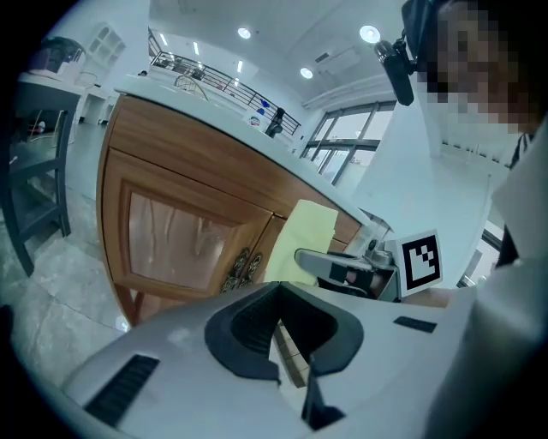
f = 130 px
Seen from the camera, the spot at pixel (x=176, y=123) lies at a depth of 11.2 cm.
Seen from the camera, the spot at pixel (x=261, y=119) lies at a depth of 40.1 cm.
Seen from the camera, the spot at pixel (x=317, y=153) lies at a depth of 435.3 cm.
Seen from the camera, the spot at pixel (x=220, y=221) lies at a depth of 19.5 cm.
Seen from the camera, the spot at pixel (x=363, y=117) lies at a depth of 298.2 cm.
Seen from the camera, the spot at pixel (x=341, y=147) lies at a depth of 352.5 cm.
